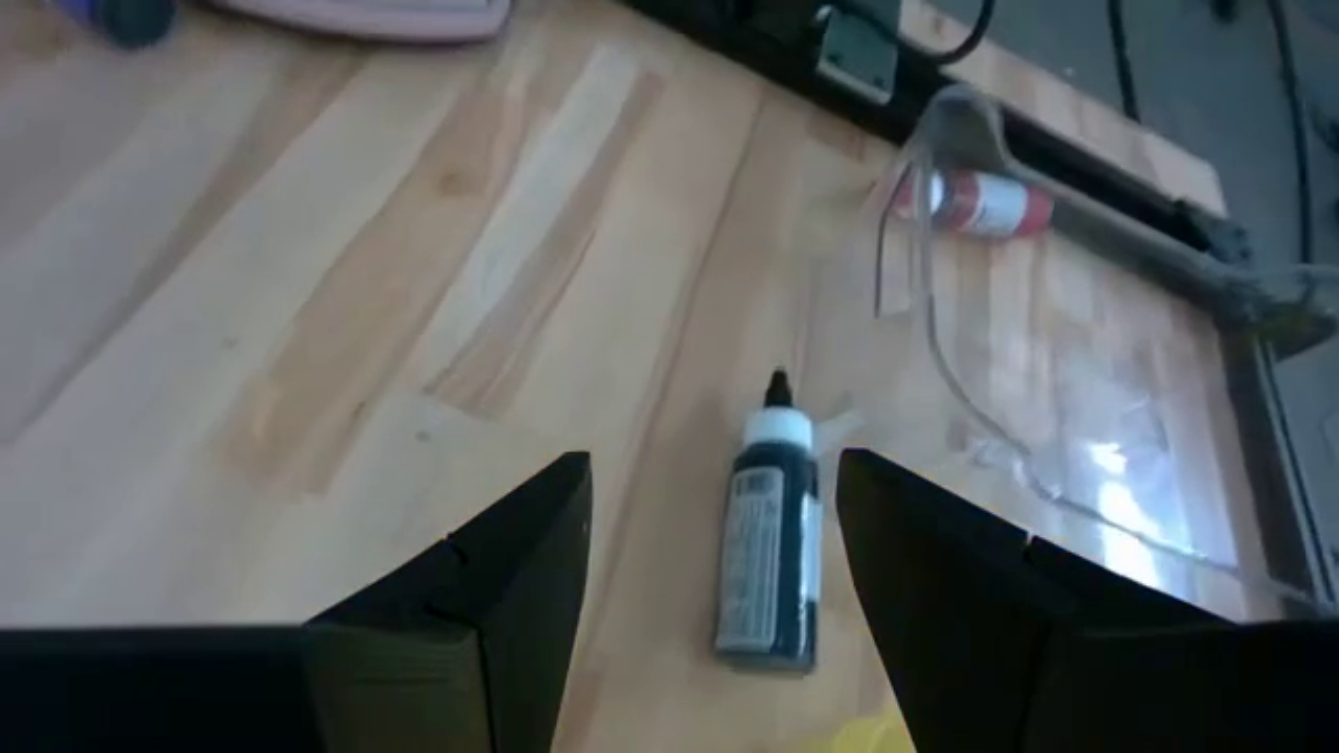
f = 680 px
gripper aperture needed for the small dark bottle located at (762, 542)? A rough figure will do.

4cm

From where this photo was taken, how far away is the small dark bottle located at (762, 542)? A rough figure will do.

24cm

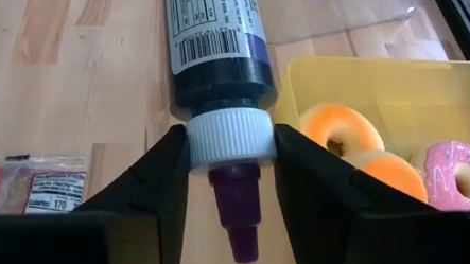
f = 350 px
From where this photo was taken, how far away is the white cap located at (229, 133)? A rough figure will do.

9cm

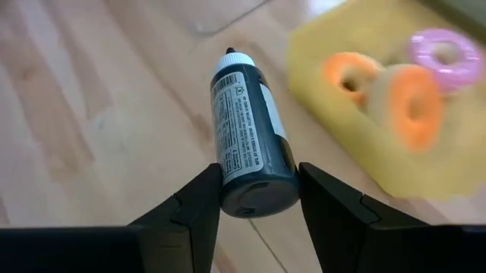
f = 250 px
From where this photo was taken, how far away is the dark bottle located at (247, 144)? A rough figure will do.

10cm

